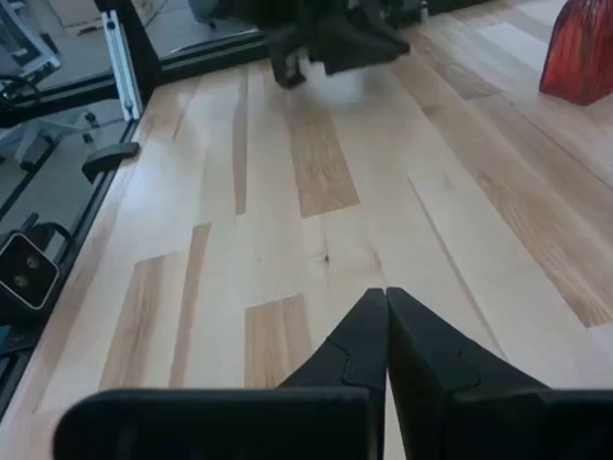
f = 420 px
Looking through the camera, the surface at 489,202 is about 279 mm away.
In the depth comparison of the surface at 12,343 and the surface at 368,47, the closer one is the surface at 12,343.
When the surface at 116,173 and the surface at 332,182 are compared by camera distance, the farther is the surface at 116,173.
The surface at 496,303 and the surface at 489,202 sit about 88 mm from each other.
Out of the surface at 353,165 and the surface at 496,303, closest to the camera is the surface at 496,303.
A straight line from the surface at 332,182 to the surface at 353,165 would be 26 mm long.
